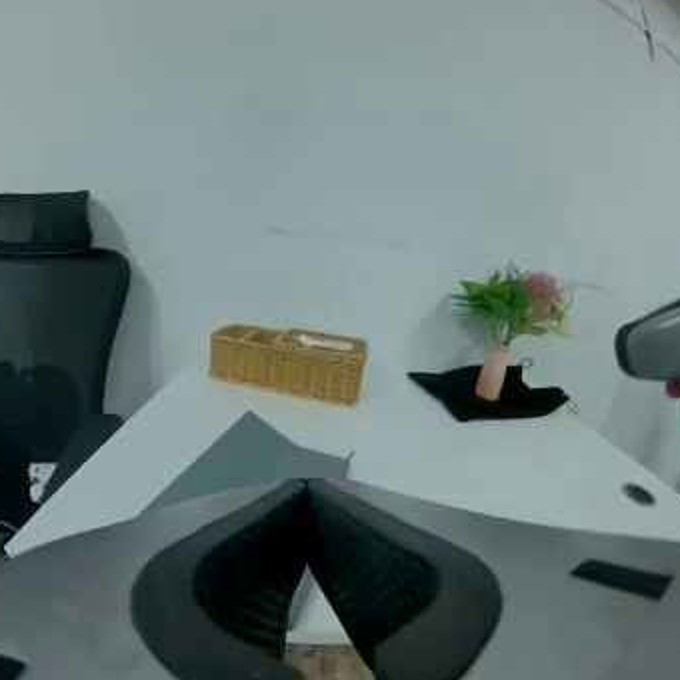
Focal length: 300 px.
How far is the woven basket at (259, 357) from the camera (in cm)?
56.6
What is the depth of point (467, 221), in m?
0.639
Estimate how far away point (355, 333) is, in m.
0.706
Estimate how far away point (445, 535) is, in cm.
6.3
